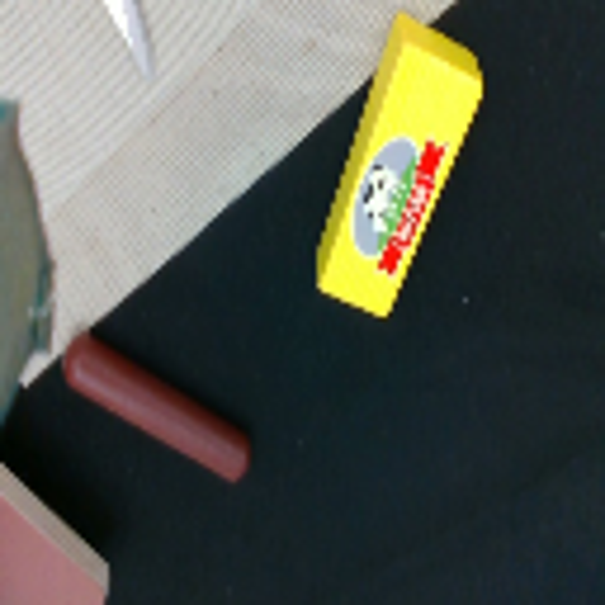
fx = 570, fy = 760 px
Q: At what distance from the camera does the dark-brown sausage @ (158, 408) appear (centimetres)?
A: The dark-brown sausage @ (158, 408) sits about 29.9 centimetres away.
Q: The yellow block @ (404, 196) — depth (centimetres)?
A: It's 23.5 centimetres away.
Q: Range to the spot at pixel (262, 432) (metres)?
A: Estimated at 0.320 metres.
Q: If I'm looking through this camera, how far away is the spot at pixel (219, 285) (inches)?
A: Close to 11.0 inches.
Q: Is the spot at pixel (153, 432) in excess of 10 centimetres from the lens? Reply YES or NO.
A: YES.
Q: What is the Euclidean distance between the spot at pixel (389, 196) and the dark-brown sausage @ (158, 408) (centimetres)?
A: Roughly 14.7 centimetres in a straight line.
